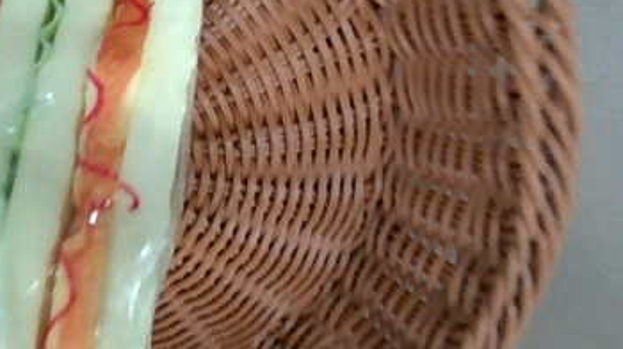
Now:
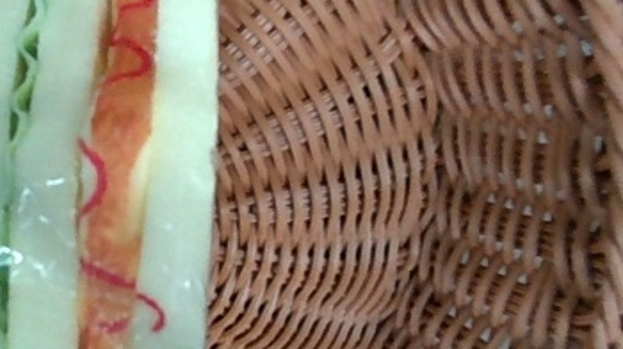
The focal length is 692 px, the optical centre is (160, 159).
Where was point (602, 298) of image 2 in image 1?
[521, 201]
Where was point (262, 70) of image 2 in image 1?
[240, 24]
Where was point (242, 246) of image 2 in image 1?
[229, 178]
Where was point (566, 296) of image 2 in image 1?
[496, 204]
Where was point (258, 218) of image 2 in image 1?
[242, 152]
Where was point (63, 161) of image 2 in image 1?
[73, 83]
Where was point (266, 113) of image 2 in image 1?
[244, 60]
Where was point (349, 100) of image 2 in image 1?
[314, 49]
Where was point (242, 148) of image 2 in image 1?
[226, 91]
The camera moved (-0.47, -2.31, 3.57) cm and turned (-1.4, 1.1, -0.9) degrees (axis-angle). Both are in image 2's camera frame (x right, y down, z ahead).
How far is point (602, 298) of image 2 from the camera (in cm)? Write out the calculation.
In image 1: (521, 201)
Lens distortion: small
With the camera's turn undone = (521, 201) rotated by (1.4, -1.1, 0.9) degrees = (503, 189)
Parallax in y = 189 − 298 = -109 px
Pixels from centre = 189 − 159 = 30 px
Depth = (focal length × move down − pixels from centre × move ahead) ÷ parallax = (692 × (-2.31) − 30 × 3.57) ÷ (-109) = (-1598.52 − 107.1) ÷ (-109) = -1705.62 ÷ (-109) = 15.6 cm
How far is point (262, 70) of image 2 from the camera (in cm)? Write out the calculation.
In image 1: (240, 24)
Lens distortion: small
With the camera's turn undone = (240, 24) rotated by (1.4, -1.1, 0.9) degrees = (229, 8)
Parallax in y = 8 − 70 = -62 px
Pixels from centre = 8 − 159 = -151 px
Depth = (focal length × move down − pixels from centre × move ahead) ÷ parallax = (692 × (-2.31) − (-151) × 3.57) ÷ (-62) = (-1598.52 − (-539.07)) ÷ (-62) = -1059.45 ÷ (-62) = 17.1 cm
